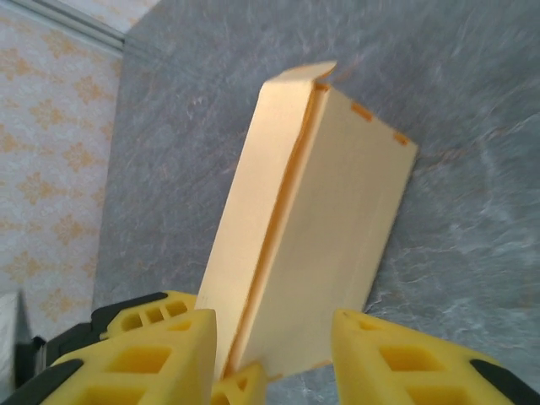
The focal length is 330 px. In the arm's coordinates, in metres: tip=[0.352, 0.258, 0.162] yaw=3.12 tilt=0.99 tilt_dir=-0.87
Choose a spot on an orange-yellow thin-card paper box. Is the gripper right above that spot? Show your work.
Orange-yellow thin-card paper box: at (323, 170)
Going straight down, the gripper lands at: (446, 299)
Offset right in the image ≈ -0.015 m
Offset up in the image ≈ 0.060 m
Image right, in the arm's axes = (cos(yaw), sin(yaw)) = (cos(3.12), sin(3.12)) = (-1.000, 0.022)
Image up, in the arm's axes = (-sin(yaw), cos(yaw)) = (-0.022, -1.000)
Move = offset right * image right + offset up * image up = -0.015 * (-1.000, 0.022) + 0.060 * (-0.022, -1.000) = (0.014, -0.060) m
New position = tip + move = (0.352, 0.258) + (0.014, -0.060) = (0.366, 0.198) m
Distance to move = sqrt(0.014^2 + (-0.060)^2) = 0.062 m
Lined up (within 0.02 m)? 0.062 >= 0.02, so no
